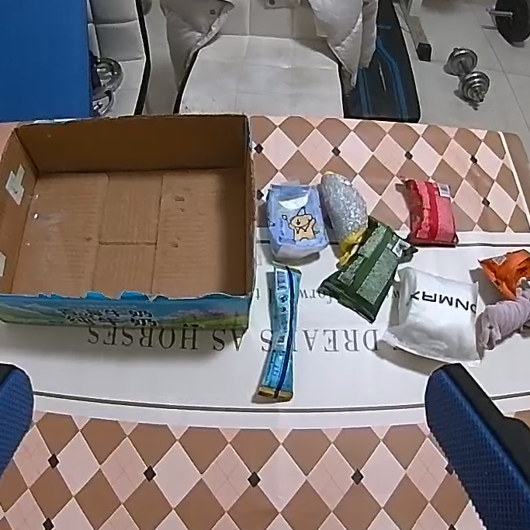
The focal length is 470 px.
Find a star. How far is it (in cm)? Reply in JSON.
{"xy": [293, 225], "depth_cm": 62.2}
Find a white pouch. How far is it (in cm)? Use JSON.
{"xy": [434, 316], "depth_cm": 52.2}
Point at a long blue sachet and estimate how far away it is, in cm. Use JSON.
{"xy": [282, 332], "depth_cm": 54.9}
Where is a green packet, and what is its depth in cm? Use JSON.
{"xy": [370, 271], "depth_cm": 58.6}
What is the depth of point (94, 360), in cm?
55.0
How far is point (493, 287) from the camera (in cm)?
58.3
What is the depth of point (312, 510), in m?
0.455
